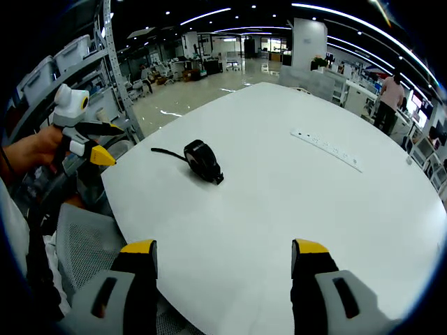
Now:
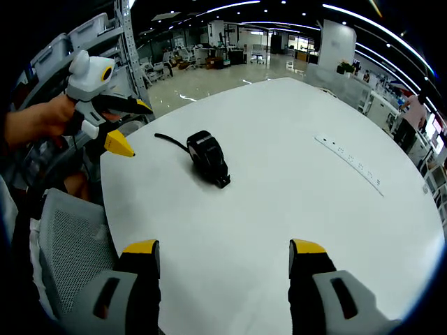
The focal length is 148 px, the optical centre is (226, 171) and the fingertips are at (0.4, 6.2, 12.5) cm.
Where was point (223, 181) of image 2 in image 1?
[218, 178]
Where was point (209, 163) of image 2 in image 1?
[205, 165]
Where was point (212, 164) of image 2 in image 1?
[208, 166]
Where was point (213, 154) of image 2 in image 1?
[207, 158]
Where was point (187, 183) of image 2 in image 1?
[187, 186]
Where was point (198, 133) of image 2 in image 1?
[193, 142]
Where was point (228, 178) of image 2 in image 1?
[221, 175]
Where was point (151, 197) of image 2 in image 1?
[158, 202]
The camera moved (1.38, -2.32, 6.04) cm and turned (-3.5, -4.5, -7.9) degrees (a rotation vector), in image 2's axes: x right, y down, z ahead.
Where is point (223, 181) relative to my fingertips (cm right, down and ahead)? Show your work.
Match in image 1: (218, 178)
Lens distortion: small
Corrected for the turn = (218, 178) rotated by (3.5, 4.5, 7.9) degrees = (229, 169)
Shift in y = 169 - 181 = -12 px
Pixels from centre = 169 - 171 = -2 px
Depth = (focal length * move down - pixels from centre * move ahead) / shift = (148 * (-2.32) - (-2) * 6.04) / (-12) = (-343.36 - (-12.08)) / (-12) = -331.28 / (-12) = 27.6 cm
Right of the camera = (x - centre x) * depth / focal length = (223 - 226) * 27.6 / 148 = -0.6 cm
Down from the camera = (y - centre y) * depth / focal length = (181 - 171) * 27.6 / 148 = 1.9 cm
Offset = (right, down, depth) - fingertips = (-0.6, 1.9, 27.6) - (0.4, 6.2, 12.5) = (-1.0, -4.3, 15.1) cm
Between the fingers? no
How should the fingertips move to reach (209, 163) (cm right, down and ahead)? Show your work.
Match in image 1: (205, 165)
Lens distortion: small
Corrected for the turn = (205, 165) rotated by (3.5, 4.5, 7.9) degrees = (218, 154)
Shift in x = 218 - 209 = 9 px, too small to triangulate
Depth by eye ≈ 26.3 cm
Right of the camera = (x - centre x) * depth / focal length = (209 - 226) * 26.3 / 148 = -3.0 cm
Down from the camera = (y - centre y) * depth / focal length = (163 - 171) * 26.3 / 148 = -1.4 cm
Offset = (right, down, depth) - fingertips = (-3.0, -1.4, 26.3) - (0.4, 6.2, 12.5) = (-3.4, -7.6, 13.8) cm
Between the fingers? no
